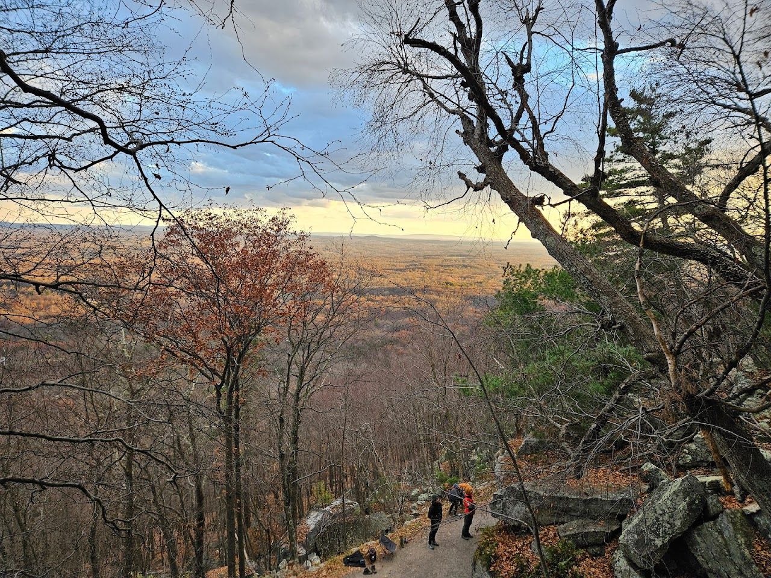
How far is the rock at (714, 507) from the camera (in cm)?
484.4
